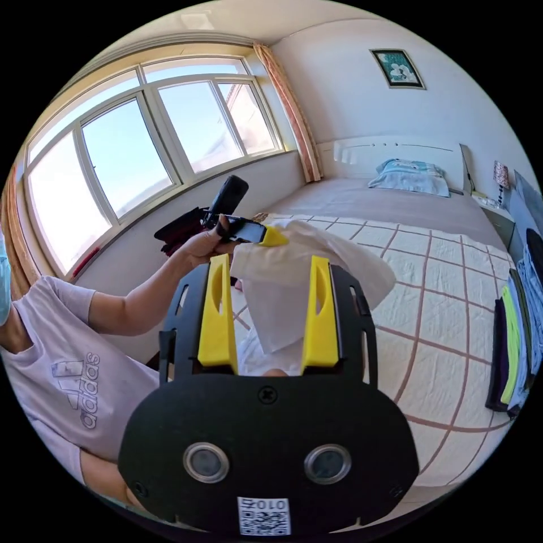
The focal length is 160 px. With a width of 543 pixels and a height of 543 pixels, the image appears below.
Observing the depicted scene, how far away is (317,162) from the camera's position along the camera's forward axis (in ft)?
5.248

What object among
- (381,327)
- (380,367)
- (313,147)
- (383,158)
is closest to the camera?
(380,367)

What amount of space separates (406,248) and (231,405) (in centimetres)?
73.3

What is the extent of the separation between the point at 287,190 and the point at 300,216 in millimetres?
766

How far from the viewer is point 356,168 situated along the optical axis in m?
1.422

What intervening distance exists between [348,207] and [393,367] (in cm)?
98.9

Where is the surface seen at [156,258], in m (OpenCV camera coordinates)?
(-0.804, -0.135, 0.940)

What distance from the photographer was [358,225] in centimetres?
72.6

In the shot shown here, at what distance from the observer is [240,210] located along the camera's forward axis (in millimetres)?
1284

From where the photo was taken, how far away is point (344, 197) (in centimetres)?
108.8

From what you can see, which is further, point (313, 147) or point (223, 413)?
point (313, 147)

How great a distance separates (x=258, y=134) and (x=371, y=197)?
1.440 meters

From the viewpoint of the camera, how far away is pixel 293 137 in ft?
4.783

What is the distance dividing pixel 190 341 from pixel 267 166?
1.688 metres

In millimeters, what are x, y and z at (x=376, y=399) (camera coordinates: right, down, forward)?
(38, 44, 40)

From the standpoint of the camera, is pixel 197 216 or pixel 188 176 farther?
pixel 188 176

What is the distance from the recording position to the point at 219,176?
107.5cm

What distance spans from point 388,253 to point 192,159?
5.083 feet

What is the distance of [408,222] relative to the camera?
0.606 m

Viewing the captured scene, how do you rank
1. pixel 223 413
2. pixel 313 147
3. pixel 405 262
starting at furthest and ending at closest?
pixel 313 147 → pixel 405 262 → pixel 223 413

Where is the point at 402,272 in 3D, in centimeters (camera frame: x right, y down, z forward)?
(43.6, -1.7, 42.5)

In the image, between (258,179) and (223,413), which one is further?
(258,179)

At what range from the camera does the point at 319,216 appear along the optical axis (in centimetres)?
93.1
